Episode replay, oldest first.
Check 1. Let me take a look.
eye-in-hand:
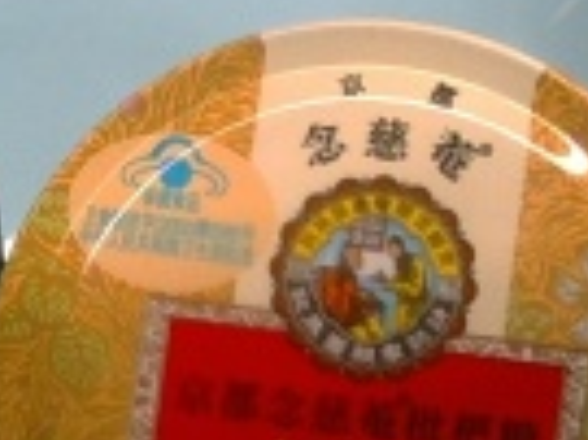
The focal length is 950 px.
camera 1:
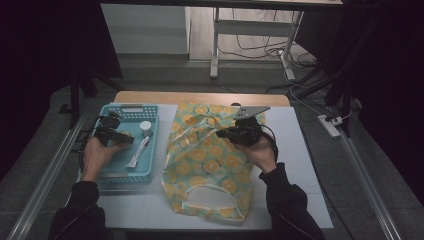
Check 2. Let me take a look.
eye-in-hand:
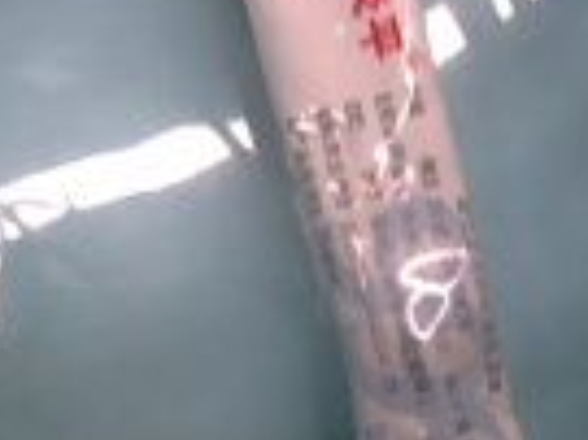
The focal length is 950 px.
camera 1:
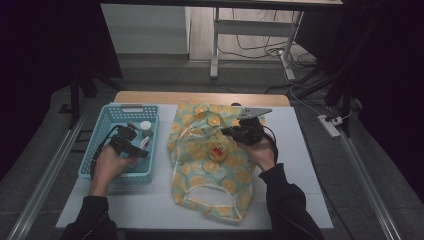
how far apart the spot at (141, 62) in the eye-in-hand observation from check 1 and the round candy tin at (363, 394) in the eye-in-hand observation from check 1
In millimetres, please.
66 millimeters.
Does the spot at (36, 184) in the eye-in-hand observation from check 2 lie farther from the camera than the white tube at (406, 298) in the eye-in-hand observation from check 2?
Yes.
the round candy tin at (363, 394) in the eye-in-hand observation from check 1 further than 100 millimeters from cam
No.
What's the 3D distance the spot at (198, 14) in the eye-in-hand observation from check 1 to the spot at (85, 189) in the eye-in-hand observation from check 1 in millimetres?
54 millimeters.
